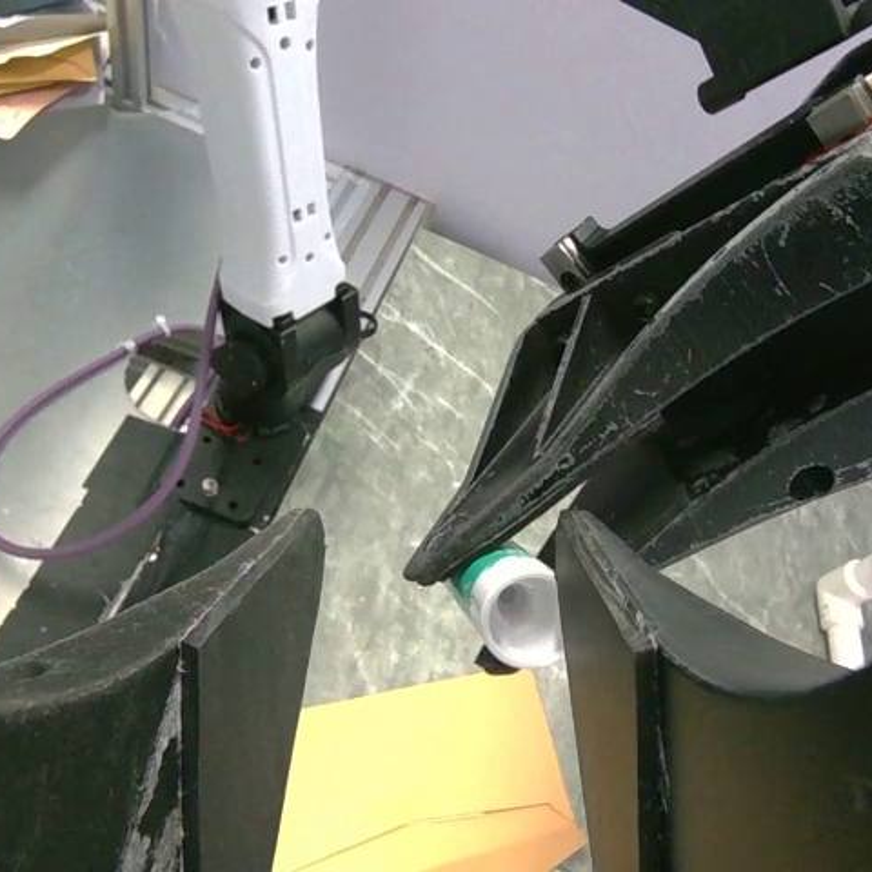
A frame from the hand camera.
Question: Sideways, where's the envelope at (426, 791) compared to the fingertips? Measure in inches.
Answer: left by 0.9 inches

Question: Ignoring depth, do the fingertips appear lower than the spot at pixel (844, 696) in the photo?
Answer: no

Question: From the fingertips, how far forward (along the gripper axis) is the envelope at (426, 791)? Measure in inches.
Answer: 2.7 inches

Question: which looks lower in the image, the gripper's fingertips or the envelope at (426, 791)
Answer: the envelope at (426, 791)

